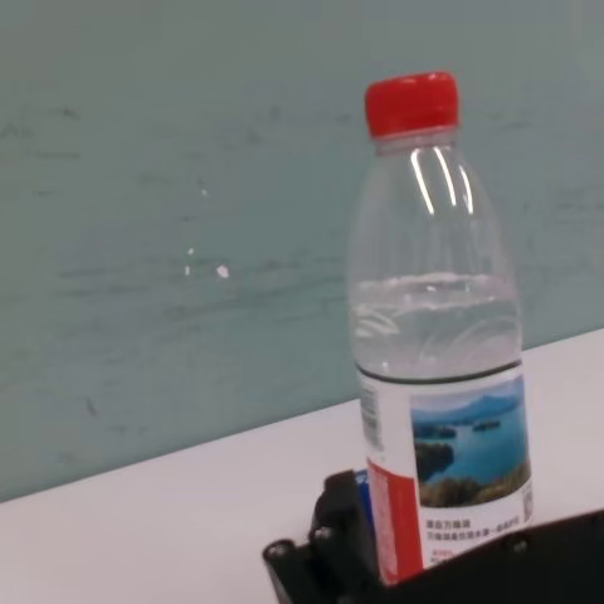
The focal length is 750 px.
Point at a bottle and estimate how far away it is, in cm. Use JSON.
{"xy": [432, 296], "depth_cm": 25.0}
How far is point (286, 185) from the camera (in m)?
0.556
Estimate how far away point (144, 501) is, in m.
0.472
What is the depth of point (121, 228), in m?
0.503
